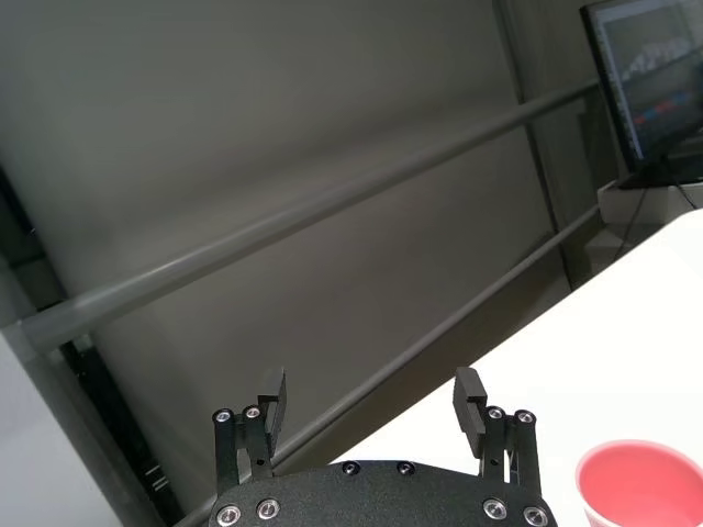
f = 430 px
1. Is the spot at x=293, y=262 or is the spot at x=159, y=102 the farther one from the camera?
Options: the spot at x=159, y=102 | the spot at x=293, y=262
the spot at x=293, y=262
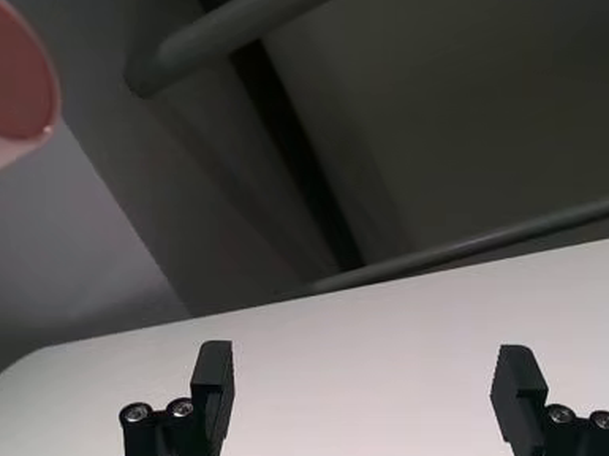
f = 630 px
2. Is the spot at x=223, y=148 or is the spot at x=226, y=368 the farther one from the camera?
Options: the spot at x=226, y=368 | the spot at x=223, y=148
the spot at x=223, y=148
